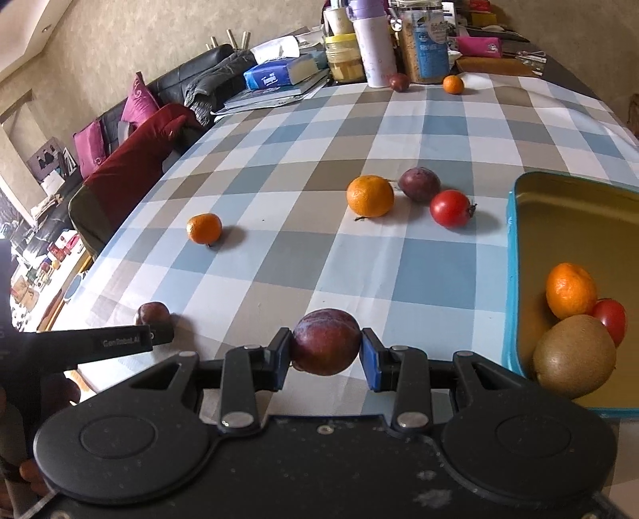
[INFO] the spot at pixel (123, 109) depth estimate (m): 1.983
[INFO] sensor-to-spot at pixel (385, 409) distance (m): 0.173
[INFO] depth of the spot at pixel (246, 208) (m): 0.354
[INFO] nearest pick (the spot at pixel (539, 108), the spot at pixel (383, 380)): spot at pixel (383, 380)
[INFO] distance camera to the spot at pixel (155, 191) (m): 0.486
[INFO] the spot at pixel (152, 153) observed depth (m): 0.580
